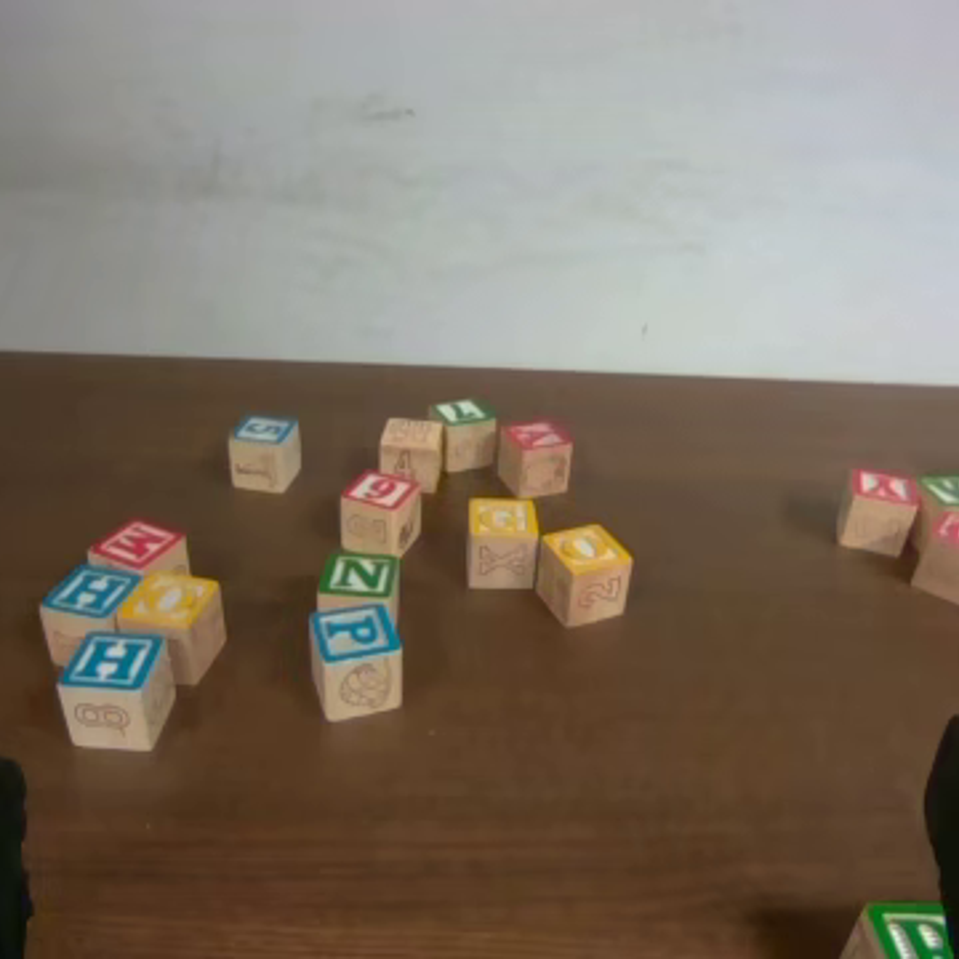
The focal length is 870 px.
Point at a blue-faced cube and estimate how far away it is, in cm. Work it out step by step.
Pixel: (113, 683)
Endpoints: (59, 692), (174, 692)
Apparent size = 174 - 59 = 115 px
Actual size ≈ 4.0 cm
Distance = focal length * actual size / apparent size = 870 * 4.0 / 115 = 30.3 cm
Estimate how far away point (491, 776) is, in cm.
30.9
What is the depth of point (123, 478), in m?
0.47
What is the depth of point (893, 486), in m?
0.44
